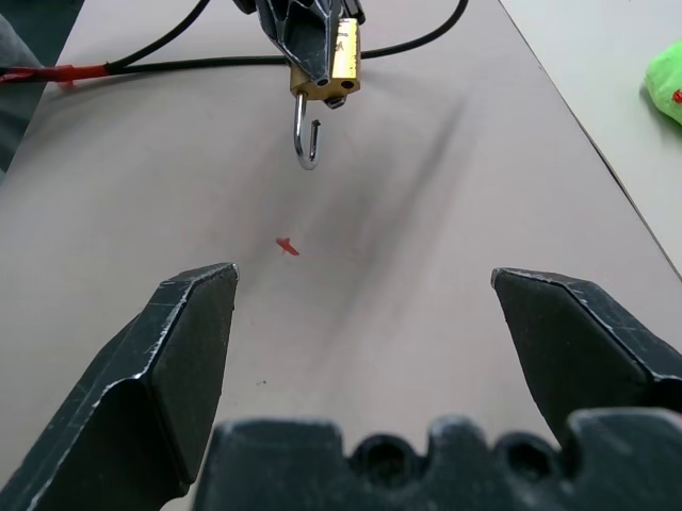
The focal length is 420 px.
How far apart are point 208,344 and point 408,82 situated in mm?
279

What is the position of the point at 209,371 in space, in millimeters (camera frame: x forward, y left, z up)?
(81, 24, -22)

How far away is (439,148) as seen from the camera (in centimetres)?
27.0

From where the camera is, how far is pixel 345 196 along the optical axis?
0.245m

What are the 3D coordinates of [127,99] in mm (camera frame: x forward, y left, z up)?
(283, 141, 106)

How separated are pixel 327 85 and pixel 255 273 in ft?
0.331

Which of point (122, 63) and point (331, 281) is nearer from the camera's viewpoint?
point (331, 281)

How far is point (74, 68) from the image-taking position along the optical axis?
0.285 metres

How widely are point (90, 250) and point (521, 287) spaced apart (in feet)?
0.679

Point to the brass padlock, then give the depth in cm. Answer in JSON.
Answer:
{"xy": [344, 64], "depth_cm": 15.2}

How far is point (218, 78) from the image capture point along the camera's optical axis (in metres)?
0.298

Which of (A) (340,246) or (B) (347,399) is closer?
(B) (347,399)

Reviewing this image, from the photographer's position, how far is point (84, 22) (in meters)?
0.329

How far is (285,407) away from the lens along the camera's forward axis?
177mm

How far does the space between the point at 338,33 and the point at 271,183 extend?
107 millimetres

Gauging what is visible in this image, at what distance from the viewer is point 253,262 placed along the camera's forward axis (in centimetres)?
21.7

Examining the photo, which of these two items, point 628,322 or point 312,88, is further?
point 312,88

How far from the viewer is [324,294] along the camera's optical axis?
20.9cm
